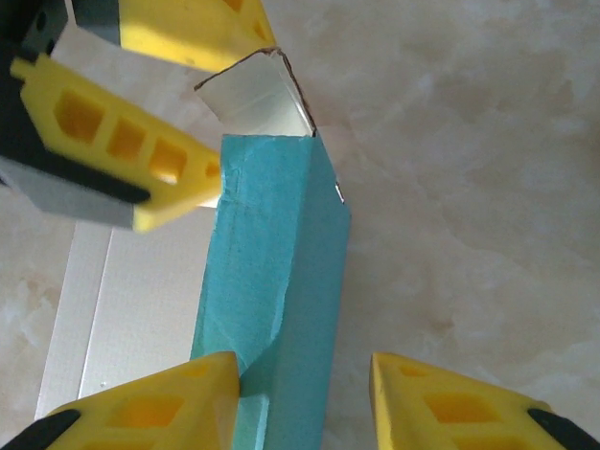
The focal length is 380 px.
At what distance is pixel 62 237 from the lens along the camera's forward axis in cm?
26.3

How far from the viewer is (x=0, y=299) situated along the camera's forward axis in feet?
0.870

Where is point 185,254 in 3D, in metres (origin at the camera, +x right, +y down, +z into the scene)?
(-0.073, 0.019, 0.241)

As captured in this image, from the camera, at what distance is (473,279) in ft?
0.669

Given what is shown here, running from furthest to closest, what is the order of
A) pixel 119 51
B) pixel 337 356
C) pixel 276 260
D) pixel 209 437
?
pixel 119 51 → pixel 337 356 → pixel 276 260 → pixel 209 437

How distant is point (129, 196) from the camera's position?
0.096 metres

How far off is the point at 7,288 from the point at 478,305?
311mm

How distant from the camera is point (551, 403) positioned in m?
0.187

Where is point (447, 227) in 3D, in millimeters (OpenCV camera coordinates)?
(83, 1, 211)

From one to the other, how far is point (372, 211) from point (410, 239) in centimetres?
2.7

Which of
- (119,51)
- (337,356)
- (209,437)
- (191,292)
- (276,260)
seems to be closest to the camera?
(209,437)

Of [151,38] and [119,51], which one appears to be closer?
[151,38]

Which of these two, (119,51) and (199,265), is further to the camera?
(119,51)

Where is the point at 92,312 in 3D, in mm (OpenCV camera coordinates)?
(-138, 58, 248)

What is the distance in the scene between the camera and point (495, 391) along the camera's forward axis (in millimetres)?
70

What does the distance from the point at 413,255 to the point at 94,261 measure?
0.682ft

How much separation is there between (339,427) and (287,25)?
0.252 meters

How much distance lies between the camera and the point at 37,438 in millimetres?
56

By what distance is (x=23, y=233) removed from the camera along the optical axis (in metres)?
0.270

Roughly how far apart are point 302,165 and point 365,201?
13.2 cm

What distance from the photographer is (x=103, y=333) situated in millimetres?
245

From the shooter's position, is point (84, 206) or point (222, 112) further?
point (222, 112)

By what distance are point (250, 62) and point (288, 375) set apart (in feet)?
0.300
